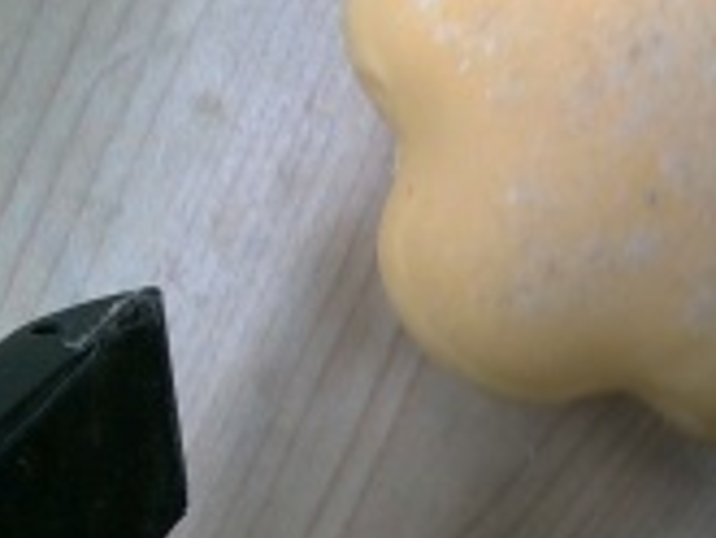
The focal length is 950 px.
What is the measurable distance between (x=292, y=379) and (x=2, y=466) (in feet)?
0.181

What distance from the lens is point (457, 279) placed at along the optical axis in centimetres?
8.7

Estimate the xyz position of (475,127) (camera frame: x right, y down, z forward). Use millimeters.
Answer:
(11, -13, 85)

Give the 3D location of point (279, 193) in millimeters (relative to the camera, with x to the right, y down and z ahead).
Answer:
(-9, -9, 118)

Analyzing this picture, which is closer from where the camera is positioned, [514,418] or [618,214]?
[618,214]

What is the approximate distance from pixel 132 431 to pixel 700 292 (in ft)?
0.169

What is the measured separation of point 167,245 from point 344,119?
0.091ft

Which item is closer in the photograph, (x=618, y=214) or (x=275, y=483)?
(x=618, y=214)

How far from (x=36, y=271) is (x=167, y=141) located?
24mm

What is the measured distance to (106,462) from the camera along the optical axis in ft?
0.269

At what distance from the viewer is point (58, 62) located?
12.2 cm

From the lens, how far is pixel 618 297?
0.083m

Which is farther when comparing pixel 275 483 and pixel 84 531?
pixel 275 483

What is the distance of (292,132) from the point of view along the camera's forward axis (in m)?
0.116

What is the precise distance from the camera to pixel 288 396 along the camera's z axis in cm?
12.3

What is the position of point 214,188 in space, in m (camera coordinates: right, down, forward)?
(-0.016, -0.010, 0.120)

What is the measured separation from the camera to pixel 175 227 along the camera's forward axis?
0.400 ft

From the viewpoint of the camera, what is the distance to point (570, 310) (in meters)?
0.085

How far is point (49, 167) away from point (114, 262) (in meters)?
0.014

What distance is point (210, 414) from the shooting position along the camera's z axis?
12.6 cm

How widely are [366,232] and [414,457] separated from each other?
0.029 m
